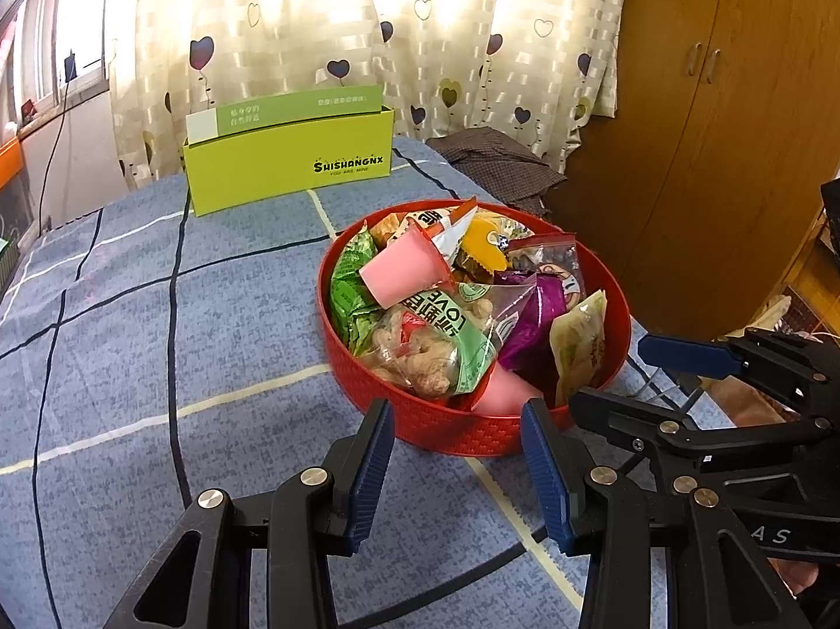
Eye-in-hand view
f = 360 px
greater camera distance (the lime-green box at 303,148, the red bowl at 432,426) - the lime-green box
the pink jelly cup at 410,266 maximum length - 1.7 inches
gripper opening for the pink jelly cup at 410,266 - 1.2 inches
depth reading for the pink jelly cup at 410,266 - 7.4 inches
